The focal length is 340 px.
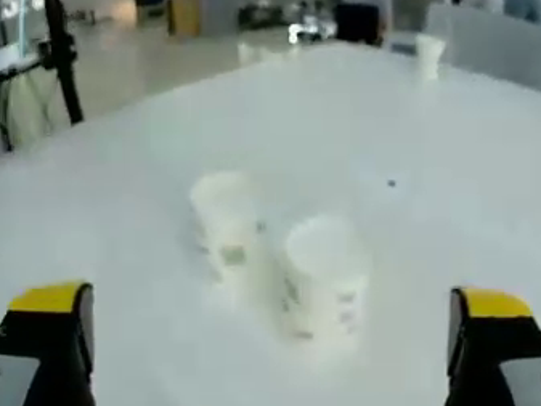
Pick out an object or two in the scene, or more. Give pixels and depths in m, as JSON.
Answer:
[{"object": "pole", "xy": [56, 15], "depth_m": 0.518}]

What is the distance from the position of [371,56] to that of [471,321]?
880 millimetres

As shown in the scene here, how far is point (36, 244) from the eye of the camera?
302 mm

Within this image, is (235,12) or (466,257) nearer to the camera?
(466,257)

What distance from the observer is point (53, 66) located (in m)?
0.570

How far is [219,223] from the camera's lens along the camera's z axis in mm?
228

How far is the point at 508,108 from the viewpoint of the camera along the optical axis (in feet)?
1.761

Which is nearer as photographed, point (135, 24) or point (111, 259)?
point (111, 259)

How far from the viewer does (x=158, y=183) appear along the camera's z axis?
39.1cm

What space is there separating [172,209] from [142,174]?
0.300ft

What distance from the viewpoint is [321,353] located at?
220 millimetres

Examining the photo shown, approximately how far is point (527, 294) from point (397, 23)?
7.161 feet

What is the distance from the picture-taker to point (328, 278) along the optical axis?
0.182 m

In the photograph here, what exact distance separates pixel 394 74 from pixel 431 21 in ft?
0.935

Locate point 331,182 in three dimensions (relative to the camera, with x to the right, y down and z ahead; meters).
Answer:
(0.069, -0.023, 0.381)

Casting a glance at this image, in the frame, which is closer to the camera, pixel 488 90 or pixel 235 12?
pixel 488 90

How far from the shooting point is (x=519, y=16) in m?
1.408

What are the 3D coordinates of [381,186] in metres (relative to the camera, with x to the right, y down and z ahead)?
(0.124, -0.015, 0.368)
